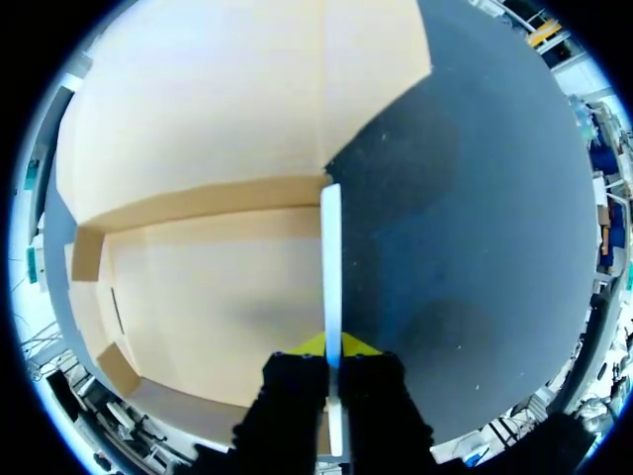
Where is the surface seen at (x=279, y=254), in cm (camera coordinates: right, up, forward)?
(-2.6, 0.0, 10.1)

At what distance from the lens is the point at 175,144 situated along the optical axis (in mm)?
86

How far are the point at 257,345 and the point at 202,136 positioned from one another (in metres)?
0.13

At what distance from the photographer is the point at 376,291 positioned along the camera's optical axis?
10.8 centimetres

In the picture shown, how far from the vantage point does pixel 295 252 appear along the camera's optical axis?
0.10 metres

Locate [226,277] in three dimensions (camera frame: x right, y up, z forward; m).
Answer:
(-0.057, -0.013, 0.102)

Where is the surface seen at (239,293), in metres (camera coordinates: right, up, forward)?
(-0.050, -0.021, 0.103)

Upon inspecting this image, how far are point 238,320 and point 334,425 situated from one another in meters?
0.08

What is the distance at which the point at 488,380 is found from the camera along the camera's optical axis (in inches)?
4.77

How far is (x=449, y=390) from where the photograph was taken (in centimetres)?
11.9

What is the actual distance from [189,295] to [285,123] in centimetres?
11.2

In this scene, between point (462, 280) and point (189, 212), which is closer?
point (189, 212)

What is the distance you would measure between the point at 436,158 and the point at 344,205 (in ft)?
0.21

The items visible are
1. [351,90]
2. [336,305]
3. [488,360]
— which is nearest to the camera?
[336,305]

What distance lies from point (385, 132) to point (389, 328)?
0.11 m

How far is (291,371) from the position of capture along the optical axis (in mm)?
64

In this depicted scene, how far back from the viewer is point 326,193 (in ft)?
0.22

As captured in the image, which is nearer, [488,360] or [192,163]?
[192,163]

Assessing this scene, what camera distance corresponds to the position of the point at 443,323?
0.11 meters

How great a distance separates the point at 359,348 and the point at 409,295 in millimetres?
47

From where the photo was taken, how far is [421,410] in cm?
12.1

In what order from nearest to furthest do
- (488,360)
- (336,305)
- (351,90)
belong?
1. (336,305)
2. (351,90)
3. (488,360)

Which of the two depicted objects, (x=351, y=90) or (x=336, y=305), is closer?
(x=336, y=305)
